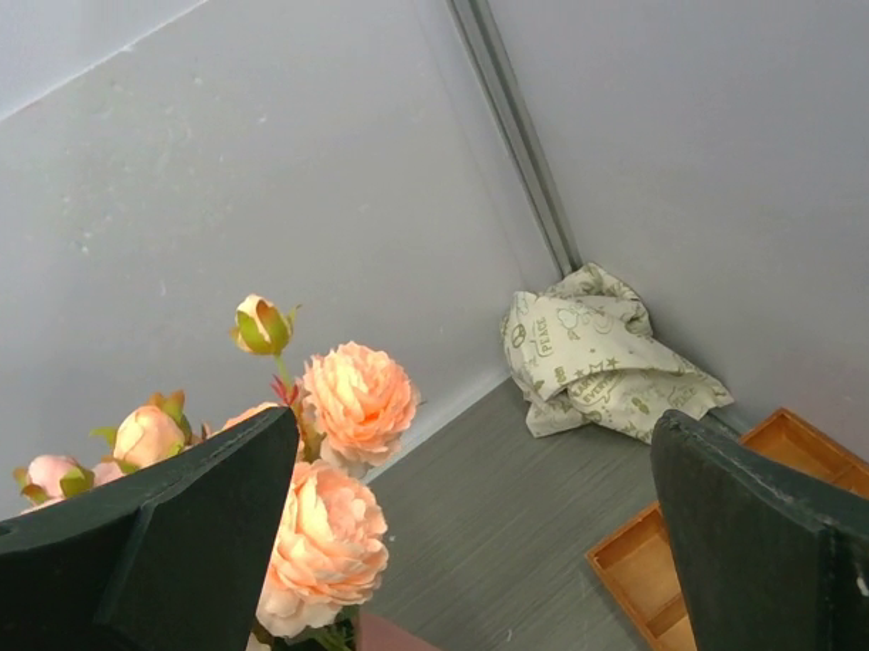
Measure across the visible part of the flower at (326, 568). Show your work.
Physical span: about 6.5 cm
Edges: (311, 626), (350, 477)
Span in the image = sqrt((350 - 311)^2 + (626 - 477)^2) = 154 px
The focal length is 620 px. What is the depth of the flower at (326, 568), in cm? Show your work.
Distance from the camera = focal length * physical span / span in the image = 620 * 6.5 / 154 = 26.2 cm
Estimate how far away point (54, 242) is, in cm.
57.5
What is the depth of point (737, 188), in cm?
48.5
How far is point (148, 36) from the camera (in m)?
0.537
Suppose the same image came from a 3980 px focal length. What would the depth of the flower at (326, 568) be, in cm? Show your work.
Distance from the camera = focal length * physical span / span in the image = 3980 * 6.5 / 154 = 168.0 cm
